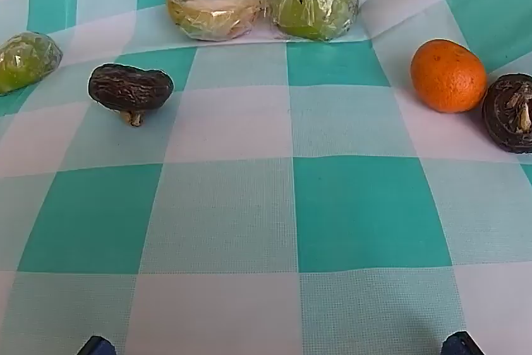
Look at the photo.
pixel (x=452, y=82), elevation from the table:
2.0 centimetres
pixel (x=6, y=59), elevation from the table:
2.5 centimetres
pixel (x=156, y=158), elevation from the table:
0.0 centimetres
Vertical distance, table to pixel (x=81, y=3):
2.4 centimetres
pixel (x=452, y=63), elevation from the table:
2.7 centimetres
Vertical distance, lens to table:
11.6 centimetres
